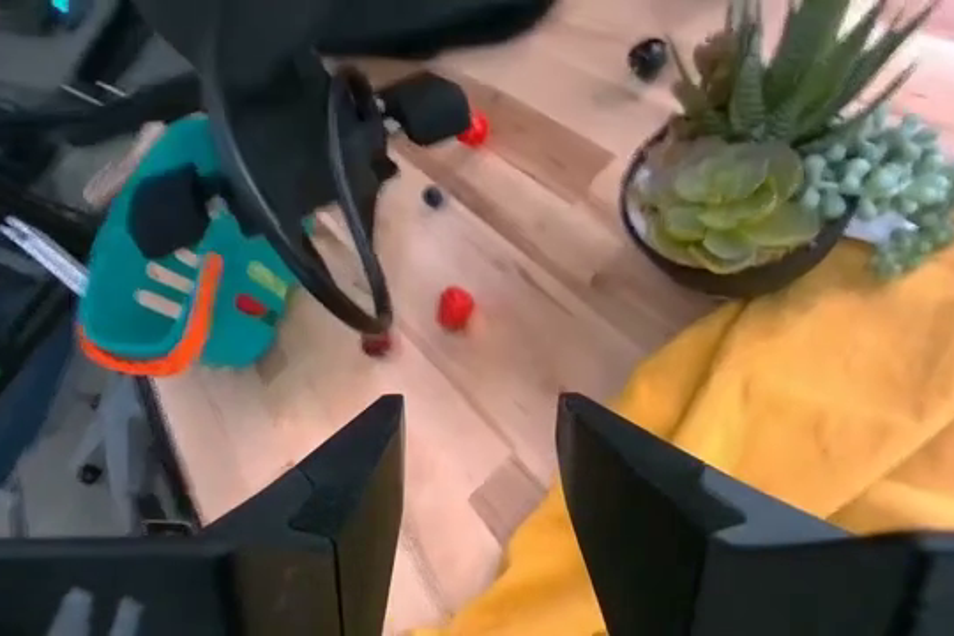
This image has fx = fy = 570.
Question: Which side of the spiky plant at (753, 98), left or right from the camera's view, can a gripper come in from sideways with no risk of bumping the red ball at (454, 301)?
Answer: right

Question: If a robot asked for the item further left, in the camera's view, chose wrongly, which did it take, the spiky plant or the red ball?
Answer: the spiky plant

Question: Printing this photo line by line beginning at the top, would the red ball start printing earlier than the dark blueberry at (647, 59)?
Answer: no

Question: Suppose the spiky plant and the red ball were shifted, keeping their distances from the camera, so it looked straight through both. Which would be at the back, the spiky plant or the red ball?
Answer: the red ball

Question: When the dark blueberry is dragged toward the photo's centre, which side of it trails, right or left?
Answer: right

